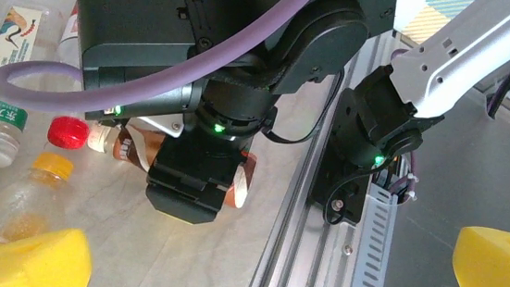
Suppose the image is a map with north at the bottom. Is the red cap located at (68, 131) north of the orange-capped bottle located at (29, 197)?

no

Seen from the wrist camera, if the arm fetches the red cap located at (68, 131) and brings it back to the gripper's starting point, is the trip back a move to the left?

no

